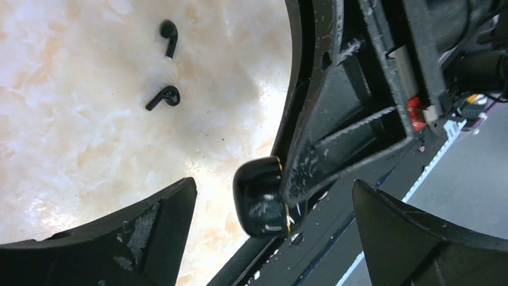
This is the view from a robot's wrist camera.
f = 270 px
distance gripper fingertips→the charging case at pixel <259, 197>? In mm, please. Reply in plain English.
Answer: The charging case at pixel <259, 197> sits 14 mm from the gripper's fingertips.
